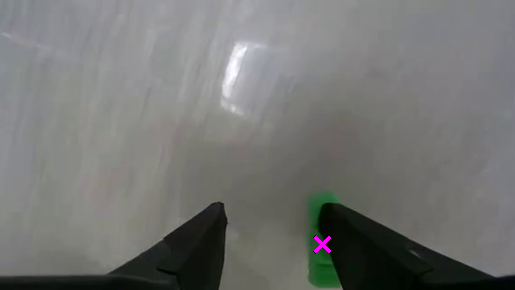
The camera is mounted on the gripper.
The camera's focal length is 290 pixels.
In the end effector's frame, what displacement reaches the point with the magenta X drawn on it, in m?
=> Right 0.016 metres, then down 0.007 metres, then back 0.008 metres.
